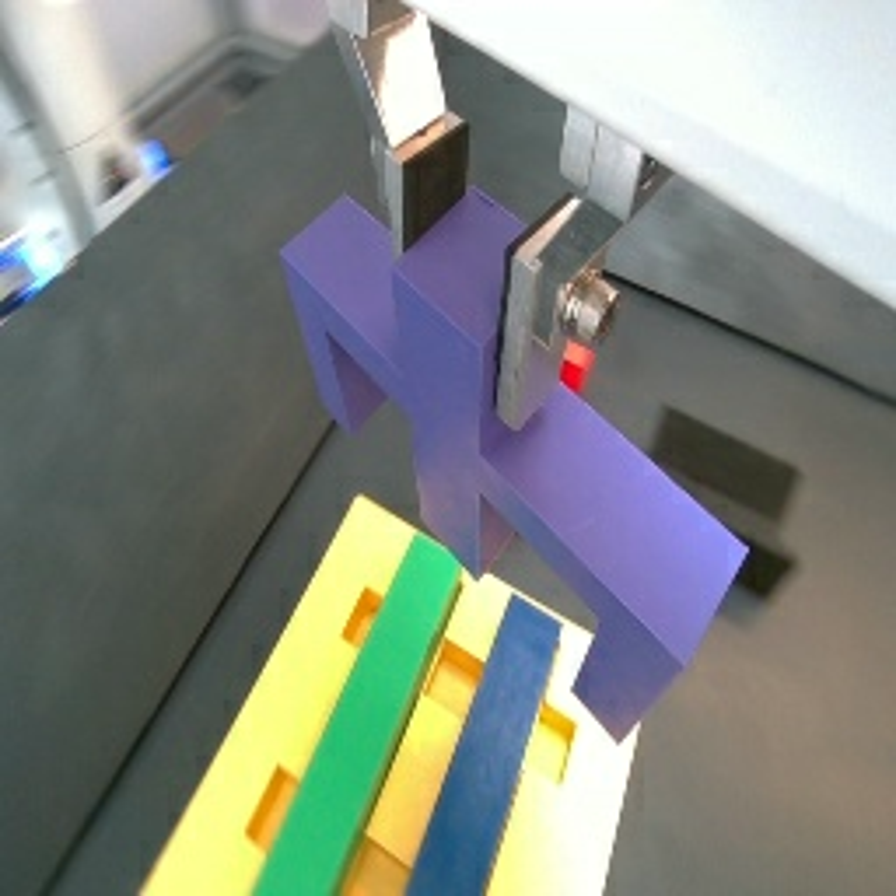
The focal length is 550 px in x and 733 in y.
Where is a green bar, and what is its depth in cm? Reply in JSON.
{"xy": [365, 719], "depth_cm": 32.0}
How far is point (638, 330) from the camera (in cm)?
58.7
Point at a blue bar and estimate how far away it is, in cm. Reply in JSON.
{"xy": [509, 736], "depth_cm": 31.6}
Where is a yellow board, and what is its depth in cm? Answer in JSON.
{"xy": [260, 771], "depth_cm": 33.1}
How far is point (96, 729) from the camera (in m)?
0.367
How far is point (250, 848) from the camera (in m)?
0.313
